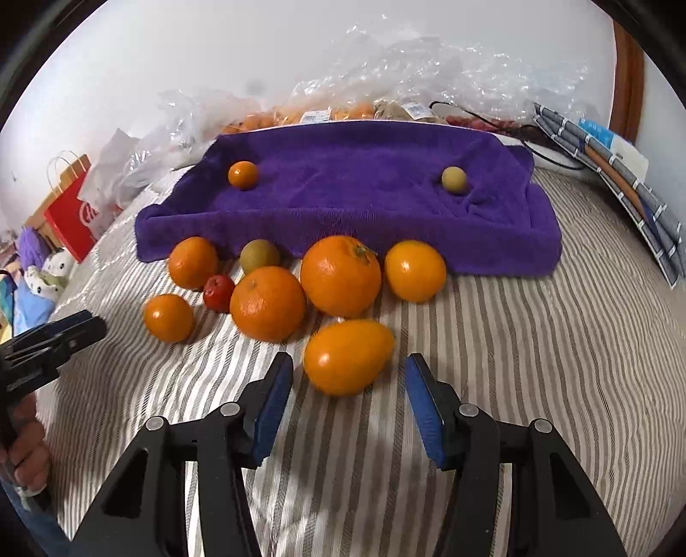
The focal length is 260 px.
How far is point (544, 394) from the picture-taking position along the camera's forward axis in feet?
0.34

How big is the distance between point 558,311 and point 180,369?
0.787 ft

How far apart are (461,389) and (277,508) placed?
10.3 cm

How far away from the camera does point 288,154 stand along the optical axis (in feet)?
0.97

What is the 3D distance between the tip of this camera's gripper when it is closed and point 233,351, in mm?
67

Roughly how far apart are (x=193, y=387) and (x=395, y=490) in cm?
11.7

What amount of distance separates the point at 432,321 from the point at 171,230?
21.0cm

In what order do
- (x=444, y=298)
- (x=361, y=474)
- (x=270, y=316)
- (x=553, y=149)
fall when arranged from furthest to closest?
(x=553, y=149)
(x=444, y=298)
(x=270, y=316)
(x=361, y=474)

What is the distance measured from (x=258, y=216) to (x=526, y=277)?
18.3 centimetres

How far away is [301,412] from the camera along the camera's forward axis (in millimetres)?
114

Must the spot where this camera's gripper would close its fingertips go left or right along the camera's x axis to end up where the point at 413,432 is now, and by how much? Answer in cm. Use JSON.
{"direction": "right", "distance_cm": 2.8}

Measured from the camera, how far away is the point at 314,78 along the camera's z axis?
1.161ft

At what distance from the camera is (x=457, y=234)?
137mm

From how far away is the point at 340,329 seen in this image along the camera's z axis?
114 mm

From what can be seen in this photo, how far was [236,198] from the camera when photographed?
242mm

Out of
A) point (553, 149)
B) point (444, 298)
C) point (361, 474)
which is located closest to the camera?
point (361, 474)

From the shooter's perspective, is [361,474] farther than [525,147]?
No

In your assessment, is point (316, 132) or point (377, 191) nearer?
point (377, 191)

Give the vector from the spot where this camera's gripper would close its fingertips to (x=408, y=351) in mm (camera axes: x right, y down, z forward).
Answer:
(30, -6, 0)

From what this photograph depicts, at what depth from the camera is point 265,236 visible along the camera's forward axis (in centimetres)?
16.6

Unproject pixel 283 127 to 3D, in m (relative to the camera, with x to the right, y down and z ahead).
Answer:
(-0.085, -0.215, 0.294)

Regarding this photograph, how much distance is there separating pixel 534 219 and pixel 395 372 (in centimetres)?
14.6

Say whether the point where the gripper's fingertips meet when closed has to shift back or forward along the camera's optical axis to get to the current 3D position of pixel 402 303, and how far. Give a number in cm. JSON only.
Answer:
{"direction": "forward", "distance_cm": 1.9}

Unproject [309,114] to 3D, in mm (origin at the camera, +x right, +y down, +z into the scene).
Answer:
(-61, -281, 349)

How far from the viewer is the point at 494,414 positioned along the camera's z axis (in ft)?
0.33

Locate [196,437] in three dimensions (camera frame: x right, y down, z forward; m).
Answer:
(-0.048, 0.046, 0.064)
